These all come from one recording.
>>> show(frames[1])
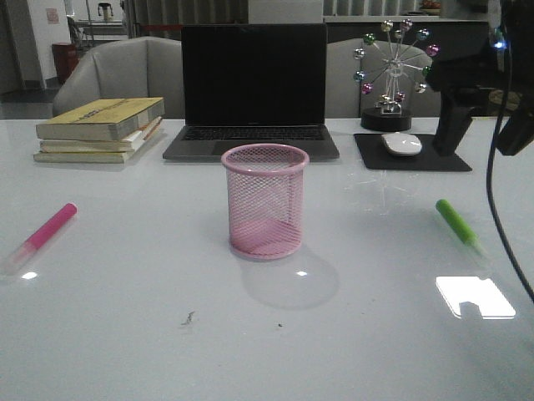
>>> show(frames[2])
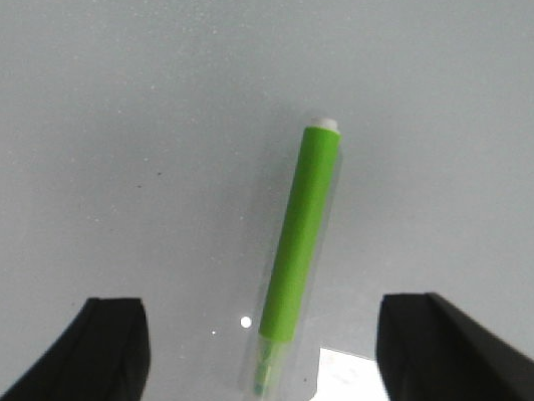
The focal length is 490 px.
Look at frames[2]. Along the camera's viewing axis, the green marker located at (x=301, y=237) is 20.8 cm out.
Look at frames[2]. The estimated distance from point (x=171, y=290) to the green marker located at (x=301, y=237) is 6.5 cm.
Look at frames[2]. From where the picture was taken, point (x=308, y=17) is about 22.5 cm away.
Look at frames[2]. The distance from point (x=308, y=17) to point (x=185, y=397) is 18.0 cm.
